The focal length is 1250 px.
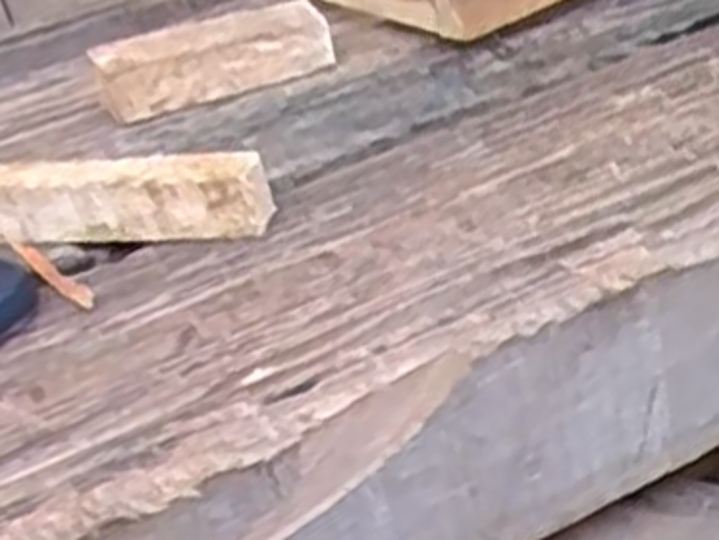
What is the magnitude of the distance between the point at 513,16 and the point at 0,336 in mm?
208

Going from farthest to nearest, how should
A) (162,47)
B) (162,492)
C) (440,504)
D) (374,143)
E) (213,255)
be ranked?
(162,47), (374,143), (213,255), (440,504), (162,492)

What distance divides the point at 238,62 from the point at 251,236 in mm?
109

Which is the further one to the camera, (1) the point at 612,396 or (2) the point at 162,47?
(2) the point at 162,47

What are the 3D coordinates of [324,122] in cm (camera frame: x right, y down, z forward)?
(-1.1, -5.0, 43.6)

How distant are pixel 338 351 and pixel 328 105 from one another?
0.477 ft

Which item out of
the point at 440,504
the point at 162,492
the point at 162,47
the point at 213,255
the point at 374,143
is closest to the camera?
the point at 162,492

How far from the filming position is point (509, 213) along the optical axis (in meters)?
0.36

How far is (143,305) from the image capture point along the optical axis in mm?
359

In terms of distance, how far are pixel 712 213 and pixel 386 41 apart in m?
0.18

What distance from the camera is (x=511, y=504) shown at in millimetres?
349

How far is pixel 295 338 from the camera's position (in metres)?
0.33

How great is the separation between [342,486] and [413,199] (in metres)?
0.09

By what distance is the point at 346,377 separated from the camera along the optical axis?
0.32 metres

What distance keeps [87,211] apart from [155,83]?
0.09m

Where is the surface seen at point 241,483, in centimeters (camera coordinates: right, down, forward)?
(-2.8, 5.2, 30.9)

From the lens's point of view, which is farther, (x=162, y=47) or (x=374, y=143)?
(x=162, y=47)

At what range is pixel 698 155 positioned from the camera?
364 millimetres

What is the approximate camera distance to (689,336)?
0.35 m

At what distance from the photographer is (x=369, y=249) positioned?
0.36 metres

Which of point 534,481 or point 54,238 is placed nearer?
point 534,481

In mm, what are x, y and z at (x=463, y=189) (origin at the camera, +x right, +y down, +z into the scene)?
(31, -24, 374)

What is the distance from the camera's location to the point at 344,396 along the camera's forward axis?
0.31 meters
